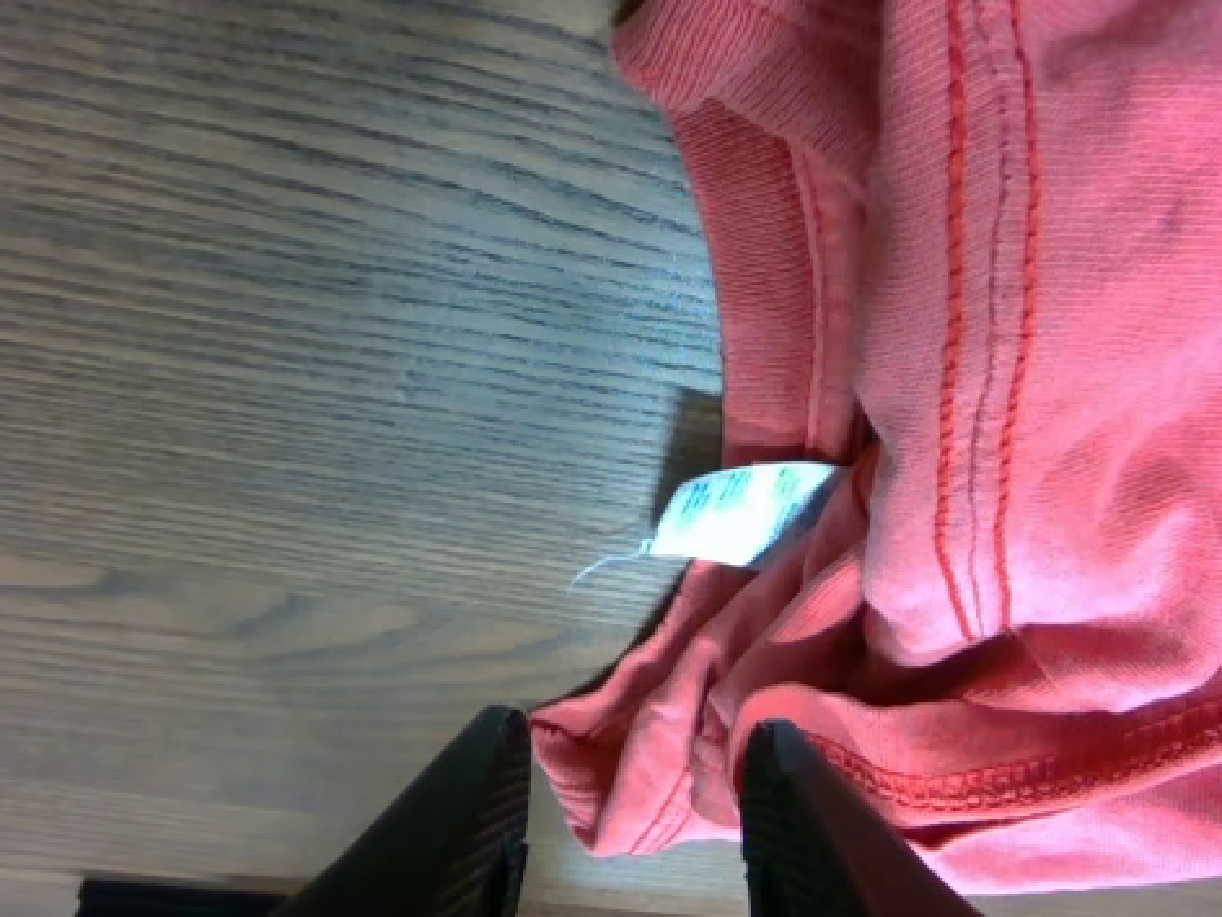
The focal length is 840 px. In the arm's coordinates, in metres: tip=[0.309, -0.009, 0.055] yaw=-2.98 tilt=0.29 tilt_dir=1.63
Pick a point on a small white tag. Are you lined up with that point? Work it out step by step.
Small white tag: pixel (739, 506)
Spot straight below the gripper: (650, 394)
Error right in the picture ≈ 0.017 m
Error up in the picture ≈ -0.022 m
Picture right, in the arm's axes = (cos(yaw), sin(yaw)) = (cos(-2.98), sin(-2.98)) = (-0.987, -0.161)
Picture up, in the arm's axes = (-sin(yaw), cos(yaw)) = (0.161, -0.987)
Move = error right × picture right + error up × picture up = 0.017 × (-0.987, -0.161) + (-0.022) × (0.161, -0.987) = (-0.020, 0.019) m
New position = tip + move = (0.309, -0.009) + (-0.020, 0.019) = (0.289, 0.010) m
Length of the move = √((-0.020)² + 0.019²) = 0.028 m
Lined up (within 0.02 m)? 0.028 ≥ 0.02, so no
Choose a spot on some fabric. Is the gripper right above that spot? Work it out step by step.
Fabric: pixel (1086, 200)
Spot straight below the gripper: (650, 394)
Error right in the picture ≈ 0.046 m
Error up in the picture ≈ 0.048 m
Picture right, in the arm's axes = (cos(yaw), sin(yaw)) = (cos(-2.98), sin(-2.98)) = (-0.987, -0.161)
Picture up, in the arm's axes = (-sin(yaw), cos(yaw)) = (0.161, -0.987)
Move = error right × picture right + error up × picture up = 0.046 × (-0.987, -0.161) + 0.048 × (0.161, -0.987) = (-0.038, -0.055) m
New position = tip + move = (0.309, -0.009) + (-0.038, -0.055) = (0.271, -0.064) m
Length of the move = √((-0.038)² + (-0.055)²) = 0.067 m
Lined up (within 0.02 m)? 0.067 ≥ 0.02, so no
